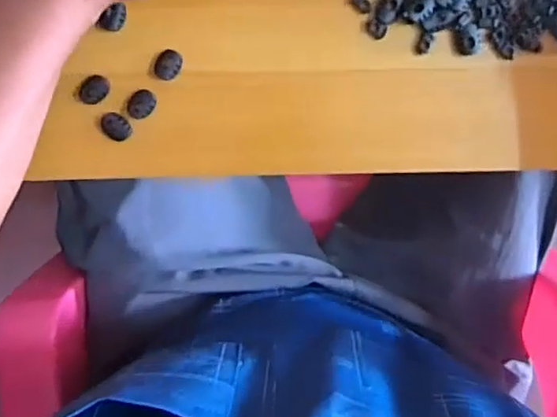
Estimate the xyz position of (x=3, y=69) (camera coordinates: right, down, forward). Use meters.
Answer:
(-0.150, -0.076, 0.323)

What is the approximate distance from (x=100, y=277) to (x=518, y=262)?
1.174ft

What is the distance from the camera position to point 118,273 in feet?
1.602

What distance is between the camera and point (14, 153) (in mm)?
358

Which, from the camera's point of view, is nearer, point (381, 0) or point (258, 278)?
point (381, 0)

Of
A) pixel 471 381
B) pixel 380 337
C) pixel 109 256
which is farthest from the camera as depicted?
pixel 109 256

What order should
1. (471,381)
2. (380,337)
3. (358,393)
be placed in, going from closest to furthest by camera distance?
(358,393) → (471,381) → (380,337)

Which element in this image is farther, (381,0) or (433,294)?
(433,294)

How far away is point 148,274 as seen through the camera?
488 mm

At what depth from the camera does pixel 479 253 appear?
0.513 metres

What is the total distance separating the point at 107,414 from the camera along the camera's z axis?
1.010 feet

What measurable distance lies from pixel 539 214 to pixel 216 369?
0.327 metres

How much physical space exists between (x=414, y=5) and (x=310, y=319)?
237 mm

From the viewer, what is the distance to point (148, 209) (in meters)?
0.478

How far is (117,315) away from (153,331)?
0.103ft

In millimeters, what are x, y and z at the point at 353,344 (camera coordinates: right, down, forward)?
(50, 91, 406)

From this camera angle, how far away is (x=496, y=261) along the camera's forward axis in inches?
20.43

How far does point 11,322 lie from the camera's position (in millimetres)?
445

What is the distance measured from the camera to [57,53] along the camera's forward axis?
336mm

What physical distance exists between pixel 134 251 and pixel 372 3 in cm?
26.2

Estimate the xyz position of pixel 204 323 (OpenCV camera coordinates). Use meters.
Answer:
(-0.056, 0.087, 0.458)

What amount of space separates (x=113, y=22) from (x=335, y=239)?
0.959 feet

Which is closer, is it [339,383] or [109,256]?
[339,383]
